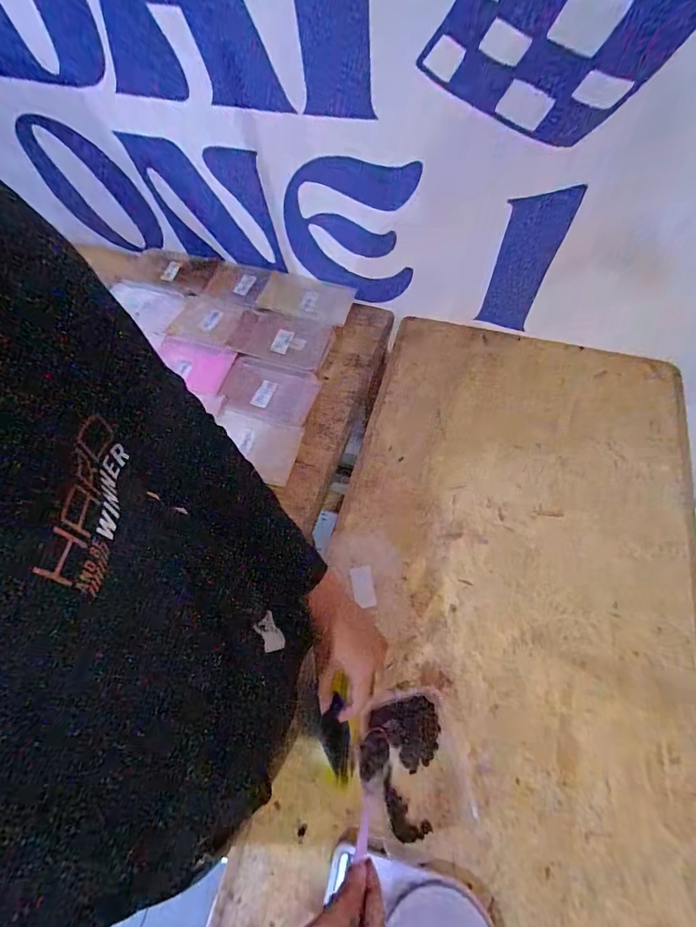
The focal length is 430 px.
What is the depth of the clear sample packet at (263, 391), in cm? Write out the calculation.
Opposite edges: (225, 379), (313, 404)
True span ≈ 17.6 cm
Span in pixels = √((313 − 225)² + (404 − 379)²) = 91 px
Depth = focal length × true span / span in pixels = 430 × 17.6 / 91 = 83.2 cm
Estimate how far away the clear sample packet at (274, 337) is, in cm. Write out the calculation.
Opposite edges: (236, 326), (326, 352)
True span ≈ 19.3 cm
Span in pixels = √((326 − 236)² + (352 − 326)²) = 94 px
Depth = focal length × true span / span in pixels = 430 × 19.3 / 94 = 88.3 cm
